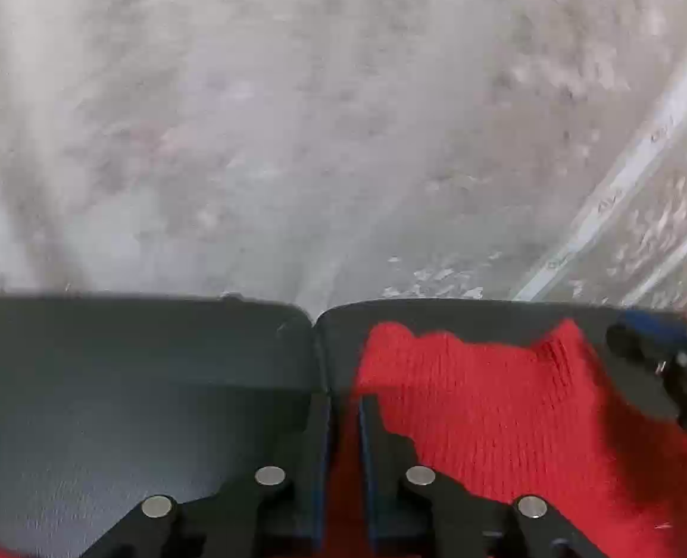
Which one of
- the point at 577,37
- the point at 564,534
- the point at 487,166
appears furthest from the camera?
the point at 487,166

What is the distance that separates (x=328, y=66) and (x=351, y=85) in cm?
1.7

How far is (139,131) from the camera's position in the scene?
0.591 ft

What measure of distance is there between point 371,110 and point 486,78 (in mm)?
71

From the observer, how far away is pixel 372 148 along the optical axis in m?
0.213

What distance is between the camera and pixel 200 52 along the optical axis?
0.153m

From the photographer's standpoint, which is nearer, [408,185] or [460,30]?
[460,30]

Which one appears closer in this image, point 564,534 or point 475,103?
point 564,534

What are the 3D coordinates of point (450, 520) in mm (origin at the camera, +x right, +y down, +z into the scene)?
(21, 46, 57)

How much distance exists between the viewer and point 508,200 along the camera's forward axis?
0.815 ft

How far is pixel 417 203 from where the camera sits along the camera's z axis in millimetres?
248

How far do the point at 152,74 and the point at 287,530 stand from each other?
0.685 ft

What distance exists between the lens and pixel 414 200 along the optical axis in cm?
24.6

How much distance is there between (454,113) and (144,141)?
185 mm

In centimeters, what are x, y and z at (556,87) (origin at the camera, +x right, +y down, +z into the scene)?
(13.2, -12.2, 17.8)

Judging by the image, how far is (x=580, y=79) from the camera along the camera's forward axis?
17.1cm

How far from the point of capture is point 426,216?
0.258 m
